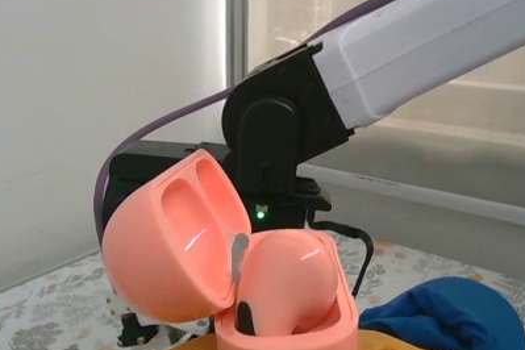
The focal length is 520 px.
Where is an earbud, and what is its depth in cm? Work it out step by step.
Pixel: (287, 288)
Opposite edges: (238, 282), (337, 282)
Apparent size = 337 − 238 = 99 px
Real size ≈ 1.5 cm
Distance from the camera = focal length × real size / apparent size = 520 × 1.5 / 99 = 7.9 cm
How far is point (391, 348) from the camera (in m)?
0.084
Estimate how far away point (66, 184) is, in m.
0.777
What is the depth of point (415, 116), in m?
0.881
